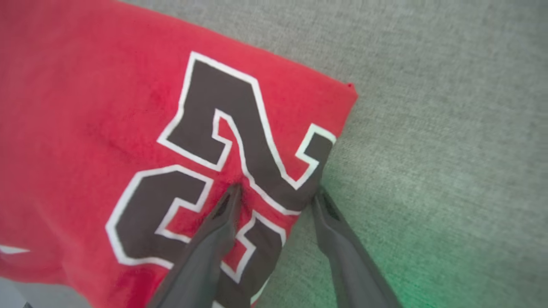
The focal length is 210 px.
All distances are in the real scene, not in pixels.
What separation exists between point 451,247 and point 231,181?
0.089 metres

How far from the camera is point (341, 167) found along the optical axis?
87 millimetres

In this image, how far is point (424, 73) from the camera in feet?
0.276

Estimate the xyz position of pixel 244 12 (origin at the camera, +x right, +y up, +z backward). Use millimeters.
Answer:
(-15, 71, -107)

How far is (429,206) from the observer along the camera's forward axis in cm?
7.9

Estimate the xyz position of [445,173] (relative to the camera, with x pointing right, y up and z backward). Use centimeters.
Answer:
(6.5, -0.8, -7.9)

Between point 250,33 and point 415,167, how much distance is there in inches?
3.74

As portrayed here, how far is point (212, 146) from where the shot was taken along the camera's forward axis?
3.66 inches

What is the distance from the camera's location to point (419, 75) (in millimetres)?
84

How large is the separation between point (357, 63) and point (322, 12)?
0.101ft

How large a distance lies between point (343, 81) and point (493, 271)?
0.091 m

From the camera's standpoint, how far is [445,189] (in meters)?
0.078

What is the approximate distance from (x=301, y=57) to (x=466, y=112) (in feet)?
0.229

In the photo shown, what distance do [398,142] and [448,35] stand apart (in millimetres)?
50

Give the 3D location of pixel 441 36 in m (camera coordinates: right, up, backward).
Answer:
(0.069, 0.048, -0.085)

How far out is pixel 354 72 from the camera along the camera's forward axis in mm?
90

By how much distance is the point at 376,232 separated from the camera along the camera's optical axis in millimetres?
83

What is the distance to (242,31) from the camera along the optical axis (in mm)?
105
